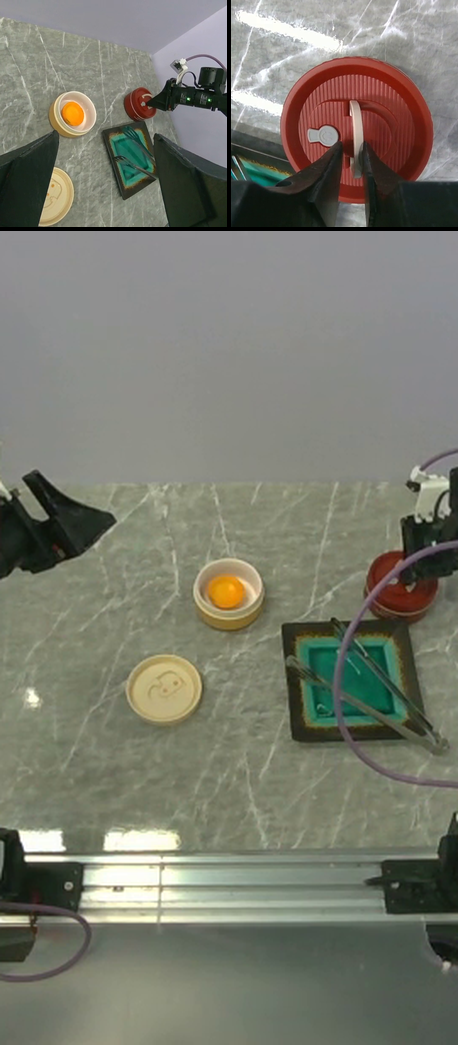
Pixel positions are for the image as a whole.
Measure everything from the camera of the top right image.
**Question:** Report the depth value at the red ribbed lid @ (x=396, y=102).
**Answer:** ~150 millimetres

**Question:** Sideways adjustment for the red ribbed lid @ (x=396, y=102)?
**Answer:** right by 33 millimetres

